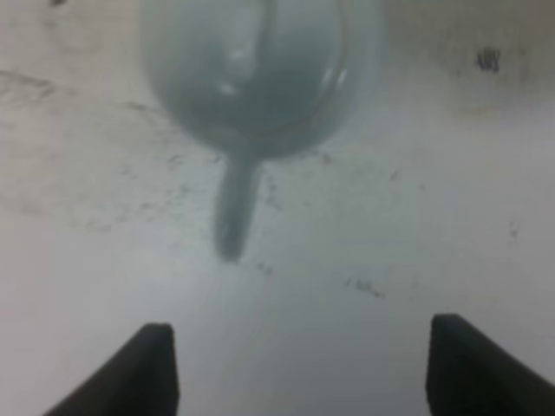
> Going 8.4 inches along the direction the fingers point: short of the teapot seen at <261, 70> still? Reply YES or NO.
NO.
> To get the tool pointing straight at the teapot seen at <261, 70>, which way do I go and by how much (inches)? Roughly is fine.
0 inches left; 2 inches up.
